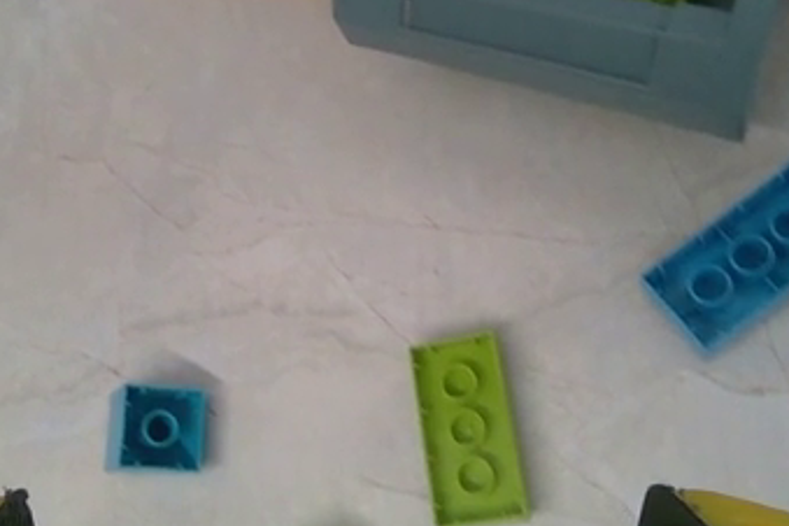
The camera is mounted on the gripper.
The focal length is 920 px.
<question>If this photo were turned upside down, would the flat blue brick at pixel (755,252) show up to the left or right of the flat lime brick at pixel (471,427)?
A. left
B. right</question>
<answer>A. left</answer>
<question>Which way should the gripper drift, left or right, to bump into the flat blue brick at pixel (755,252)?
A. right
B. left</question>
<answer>A. right</answer>
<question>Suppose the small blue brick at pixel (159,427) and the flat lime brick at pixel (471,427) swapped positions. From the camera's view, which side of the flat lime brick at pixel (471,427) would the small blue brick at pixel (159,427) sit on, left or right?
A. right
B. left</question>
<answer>A. right</answer>
